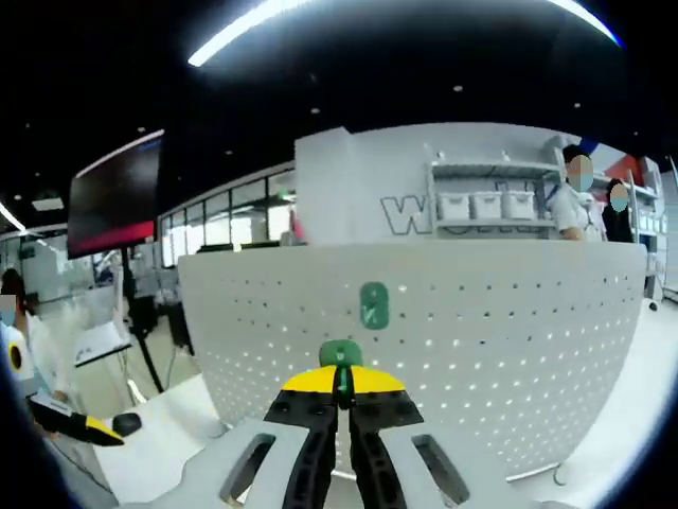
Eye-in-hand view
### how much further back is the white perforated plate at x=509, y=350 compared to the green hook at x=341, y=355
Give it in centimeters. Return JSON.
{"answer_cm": 4}

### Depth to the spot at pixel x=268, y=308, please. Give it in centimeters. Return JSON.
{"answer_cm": 25}

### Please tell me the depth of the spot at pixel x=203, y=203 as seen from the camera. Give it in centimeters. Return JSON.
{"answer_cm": 448}

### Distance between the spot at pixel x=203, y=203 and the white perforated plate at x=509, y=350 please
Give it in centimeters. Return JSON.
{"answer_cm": 574}

